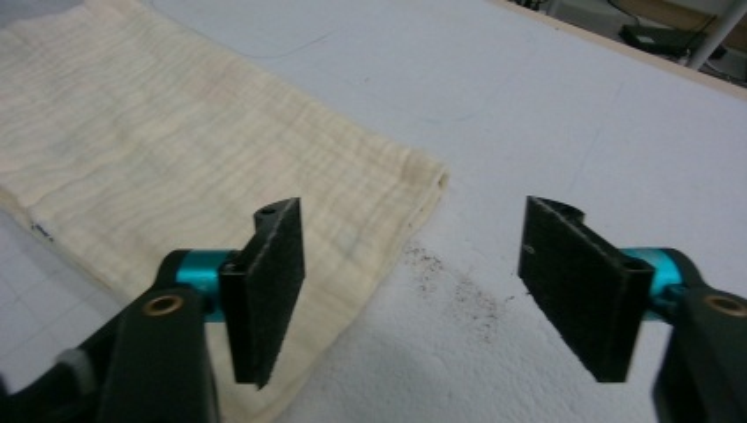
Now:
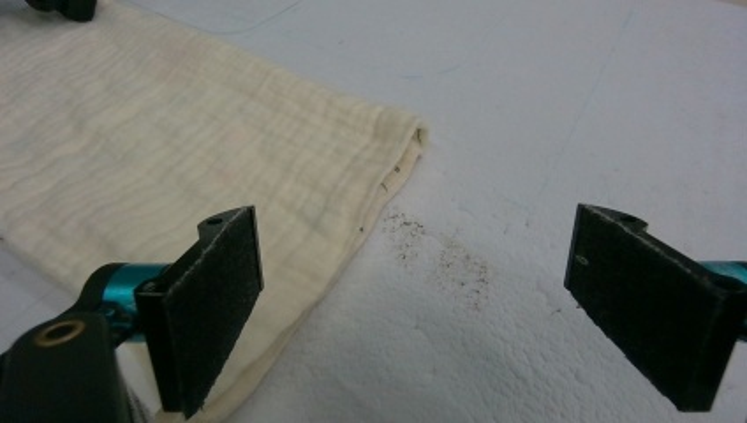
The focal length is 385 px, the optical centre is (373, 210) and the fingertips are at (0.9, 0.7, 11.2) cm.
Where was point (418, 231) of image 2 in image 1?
[436, 266]
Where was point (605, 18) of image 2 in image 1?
[602, 84]
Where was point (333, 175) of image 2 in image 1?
[365, 209]
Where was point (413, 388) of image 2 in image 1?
[431, 409]
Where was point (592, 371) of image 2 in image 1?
[585, 404]
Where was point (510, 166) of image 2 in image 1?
[517, 214]
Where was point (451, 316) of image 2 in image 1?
[465, 346]
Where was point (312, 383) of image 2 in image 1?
[342, 398]
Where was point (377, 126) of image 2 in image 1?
[405, 168]
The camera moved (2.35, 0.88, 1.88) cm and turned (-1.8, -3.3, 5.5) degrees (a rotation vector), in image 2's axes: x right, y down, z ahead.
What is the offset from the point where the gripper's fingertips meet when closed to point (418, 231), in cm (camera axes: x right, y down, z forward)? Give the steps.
Match in image 1: (436, 266)
Lens distortion: small
Corrected for the turn = (436, 266) rotated by (1.8, 3.3, -5.5) degrees = (463, 247)
Parallax in x = 463 - 418 = 45 px
Pixels from centre = 463 - 373 = 90 px
Depth = (focal length × move right - pixels from centre × move ahead) / parallax = (385 × 2.35 - 90 × 1.88) / 45 = (904.75 - 169.2) / 45 = 735.55 / 45 = 16.3 cm
Right of the camera = (x - centre x) × depth / focal length = (418 - 373) × 16.3 / 385 = 1.9 cm
Down from the camera = (y - centre y) × depth / focal length = (231 - 210) × 16.3 / 385 = 0.9 cm
From the fingertips = (right, down, depth) - fingertips = (1.9, 0.9, 16.3) - (0.9, 0.7, 11.2) = (1.0, 0.2, 5.1) cm
Between the fingers? no
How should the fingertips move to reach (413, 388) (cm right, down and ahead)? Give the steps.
Match in image 1: (431, 409)
Lens distortion: small
Corrected for the turn = (431, 409) rotated by (1.8, 3.3, -5.5) degrees = (471, 389)
Parallax in x = 471 - 413 = 58 px
Pixels from centre = 471 - 373 = 98 px
Depth = (focal length × move right - pixels from centre × move ahead) / parallax = (385 × 2.35 - 98 × 1.88) / 58 = (904.75 - 184.24) / 58 = 720.51 / 58 = 12.4 cm
Right of the camera = (x - centre x) × depth / focal length = (413 - 373) × 12.4 / 385 = 1.3 cm
Down from the camera = (y - centre y) × depth / focal length = (388 - 210) × 12.4 / 385 = 5.7 cm
From the fingertips = (right, down, depth) - fingertips = (1.3, 5.7, 12.4) - (0.9, 0.7, 11.2) = (0.4, 5.0, 1.2) cm
Between the fingers? no
